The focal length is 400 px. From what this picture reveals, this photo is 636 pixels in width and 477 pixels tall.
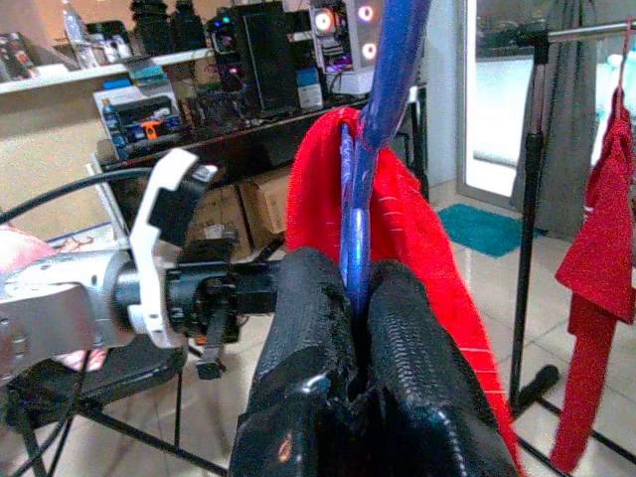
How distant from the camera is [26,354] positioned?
241 millimetres

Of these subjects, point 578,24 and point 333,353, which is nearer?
point 333,353

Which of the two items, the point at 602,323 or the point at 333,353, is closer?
the point at 333,353

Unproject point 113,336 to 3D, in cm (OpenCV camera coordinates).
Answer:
(-12.7, 6.4, 25.3)

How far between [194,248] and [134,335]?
0.069 meters

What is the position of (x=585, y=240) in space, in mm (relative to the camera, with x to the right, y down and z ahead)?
(417, 8, 614)

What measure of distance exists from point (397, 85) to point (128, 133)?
5.133ft

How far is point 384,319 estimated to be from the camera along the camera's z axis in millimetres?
70

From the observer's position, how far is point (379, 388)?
0.198 ft

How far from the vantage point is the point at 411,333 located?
0.217 ft

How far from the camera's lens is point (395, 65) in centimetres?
6.7

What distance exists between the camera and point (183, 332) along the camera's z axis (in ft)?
0.841

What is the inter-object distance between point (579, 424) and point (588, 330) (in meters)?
0.205

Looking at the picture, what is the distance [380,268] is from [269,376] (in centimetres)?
3.8

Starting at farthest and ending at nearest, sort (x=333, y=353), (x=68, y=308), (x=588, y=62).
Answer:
(x=588, y=62) → (x=68, y=308) → (x=333, y=353)

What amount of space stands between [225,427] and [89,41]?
1.296 m

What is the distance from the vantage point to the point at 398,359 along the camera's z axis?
0.062m

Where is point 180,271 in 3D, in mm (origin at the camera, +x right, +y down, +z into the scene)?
(-84, 23, 250)

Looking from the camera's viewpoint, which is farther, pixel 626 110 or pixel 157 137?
pixel 157 137

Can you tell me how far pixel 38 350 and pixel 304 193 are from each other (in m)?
0.212

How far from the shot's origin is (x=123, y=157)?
1391mm

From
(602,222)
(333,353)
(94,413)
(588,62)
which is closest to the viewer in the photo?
(333,353)

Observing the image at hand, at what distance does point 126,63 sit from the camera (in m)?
1.392
